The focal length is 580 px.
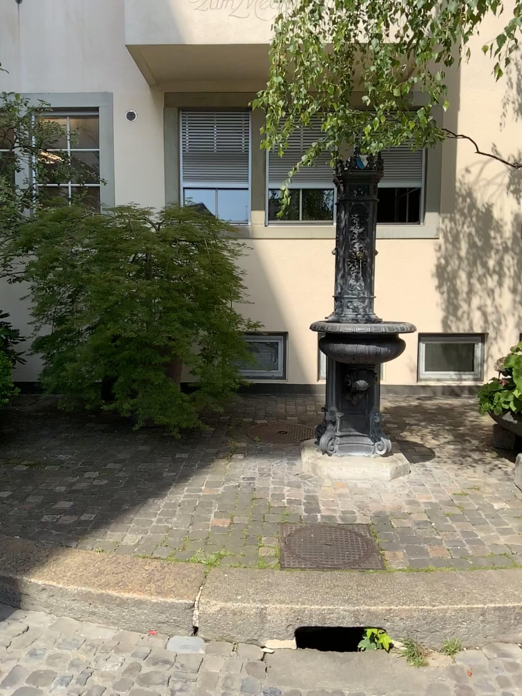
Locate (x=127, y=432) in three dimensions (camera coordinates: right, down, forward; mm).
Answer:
(-1124, 723, 4852)

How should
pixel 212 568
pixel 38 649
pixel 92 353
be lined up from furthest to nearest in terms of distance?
pixel 92 353, pixel 212 568, pixel 38 649

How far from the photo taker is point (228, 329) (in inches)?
184

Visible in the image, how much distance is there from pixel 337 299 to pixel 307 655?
228 cm

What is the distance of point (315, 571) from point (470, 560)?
2.45ft

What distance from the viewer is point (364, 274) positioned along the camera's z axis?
155 inches

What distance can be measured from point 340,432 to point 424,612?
1678 millimetres

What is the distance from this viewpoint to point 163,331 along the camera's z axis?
14.2 ft

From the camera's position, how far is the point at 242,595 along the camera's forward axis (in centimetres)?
247

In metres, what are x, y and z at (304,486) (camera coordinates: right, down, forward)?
(0.27, 0.88, 3.64)

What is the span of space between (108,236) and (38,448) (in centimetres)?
168

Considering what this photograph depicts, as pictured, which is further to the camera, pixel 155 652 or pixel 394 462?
pixel 394 462

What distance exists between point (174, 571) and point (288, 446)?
2001 mm

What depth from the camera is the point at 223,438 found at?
473 centimetres

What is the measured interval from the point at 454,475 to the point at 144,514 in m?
2.02

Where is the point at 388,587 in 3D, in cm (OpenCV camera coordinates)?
(55, 104, 250)

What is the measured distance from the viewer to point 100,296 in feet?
13.8

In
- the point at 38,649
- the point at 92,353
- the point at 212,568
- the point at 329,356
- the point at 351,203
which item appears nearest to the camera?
the point at 38,649

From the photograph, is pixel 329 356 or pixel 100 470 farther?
pixel 100 470

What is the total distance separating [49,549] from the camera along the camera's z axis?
2832 millimetres

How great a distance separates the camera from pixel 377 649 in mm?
2379

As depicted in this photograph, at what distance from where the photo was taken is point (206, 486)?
364 centimetres

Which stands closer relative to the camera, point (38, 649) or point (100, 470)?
point (38, 649)
